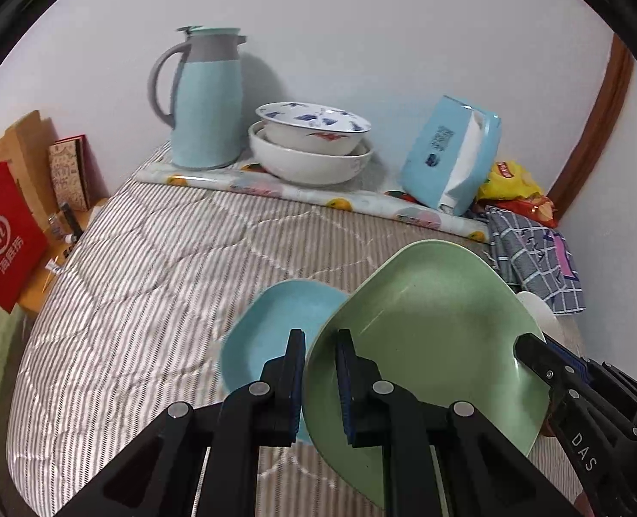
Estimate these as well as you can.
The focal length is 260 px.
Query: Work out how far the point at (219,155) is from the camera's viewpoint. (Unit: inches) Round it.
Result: about 15 in
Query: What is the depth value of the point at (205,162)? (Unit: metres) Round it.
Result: about 0.38 m
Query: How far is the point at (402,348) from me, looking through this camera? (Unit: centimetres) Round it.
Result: about 14 cm
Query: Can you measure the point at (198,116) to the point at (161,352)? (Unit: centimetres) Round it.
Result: about 33 cm
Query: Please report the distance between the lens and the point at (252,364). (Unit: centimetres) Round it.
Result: about 21 cm
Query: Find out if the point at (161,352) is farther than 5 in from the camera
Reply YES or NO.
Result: YES
